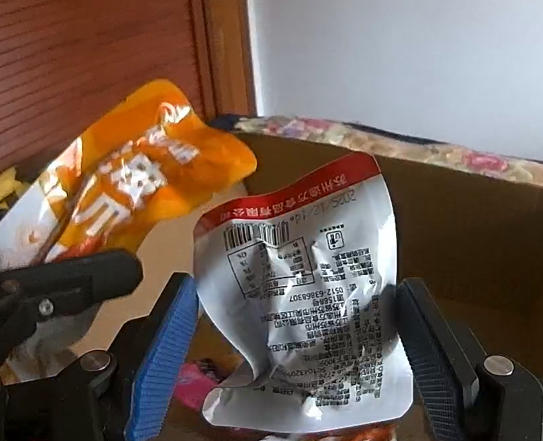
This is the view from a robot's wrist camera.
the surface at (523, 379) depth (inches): 2.6
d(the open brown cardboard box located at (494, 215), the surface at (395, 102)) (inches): 69.3
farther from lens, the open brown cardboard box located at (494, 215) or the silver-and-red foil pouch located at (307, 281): open brown cardboard box
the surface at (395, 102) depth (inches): 73.7
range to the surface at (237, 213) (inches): 5.1
